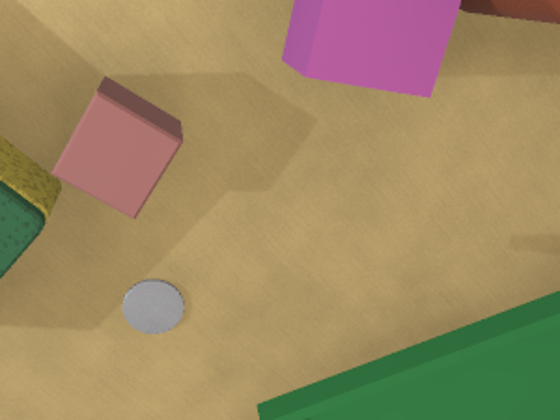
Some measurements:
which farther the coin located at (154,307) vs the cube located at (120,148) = The coin.
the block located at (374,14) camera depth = 0.16 m.
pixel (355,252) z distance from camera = 0.23 m.
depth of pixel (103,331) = 0.22 m.
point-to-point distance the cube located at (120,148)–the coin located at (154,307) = 0.07 m.
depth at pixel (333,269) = 0.23 m.
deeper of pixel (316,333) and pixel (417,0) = Pixel (316,333).
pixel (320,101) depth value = 0.20 m.
